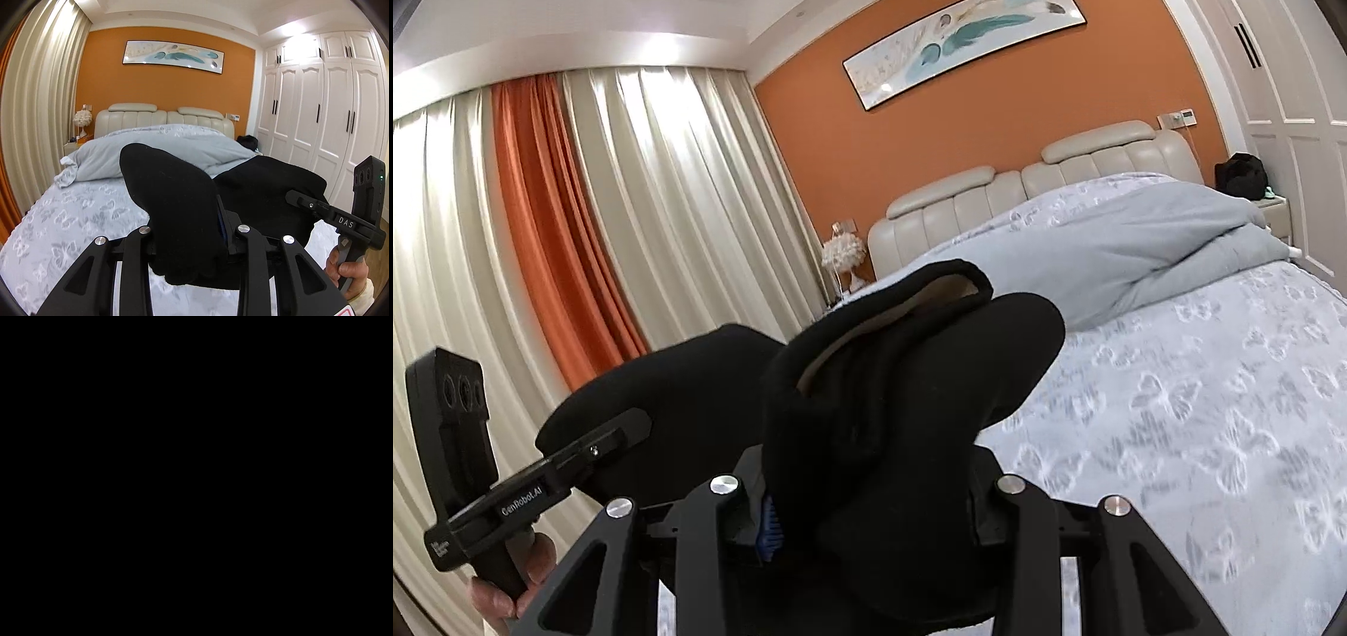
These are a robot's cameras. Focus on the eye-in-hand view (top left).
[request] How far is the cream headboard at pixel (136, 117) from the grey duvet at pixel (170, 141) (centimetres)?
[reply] Around 96.2 centimetres
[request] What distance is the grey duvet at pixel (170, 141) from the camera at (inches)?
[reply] Around 38.9 inches
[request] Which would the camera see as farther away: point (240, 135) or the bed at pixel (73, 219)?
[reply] Point (240, 135)
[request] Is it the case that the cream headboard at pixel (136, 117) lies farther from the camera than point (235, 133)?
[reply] Nope
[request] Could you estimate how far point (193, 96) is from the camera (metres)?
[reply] Around 1.988 metres
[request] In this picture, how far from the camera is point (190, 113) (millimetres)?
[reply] Around 1869 millimetres
